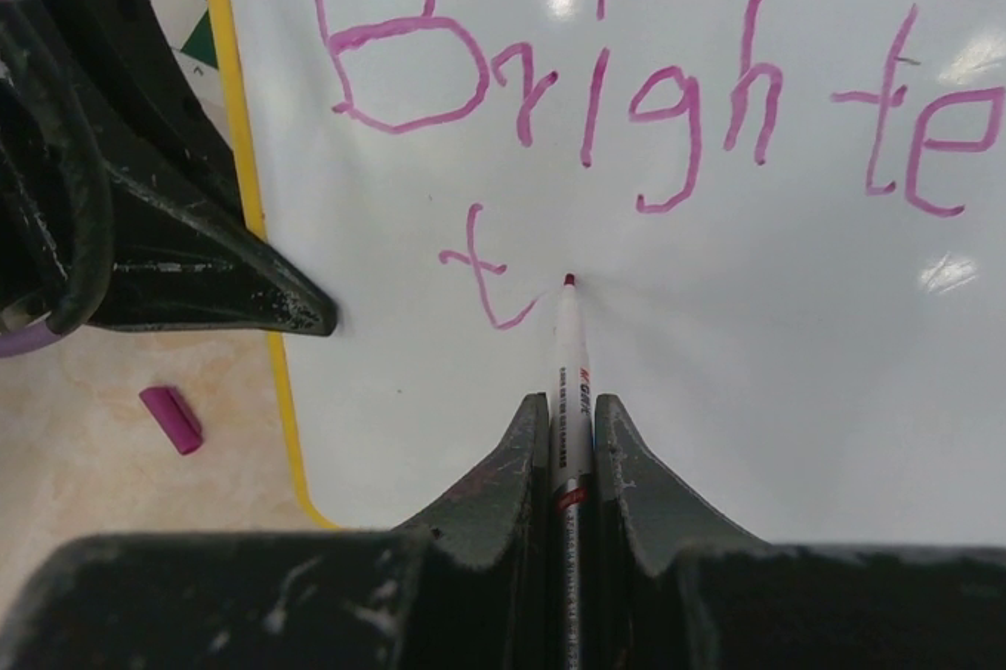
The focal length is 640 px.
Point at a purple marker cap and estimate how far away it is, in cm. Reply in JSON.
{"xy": [163, 400], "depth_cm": 33.9}
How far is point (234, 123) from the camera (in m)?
0.189
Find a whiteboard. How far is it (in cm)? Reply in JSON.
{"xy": [860, 166], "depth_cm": 16.2}
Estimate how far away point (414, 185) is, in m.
0.190
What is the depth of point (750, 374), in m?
0.202
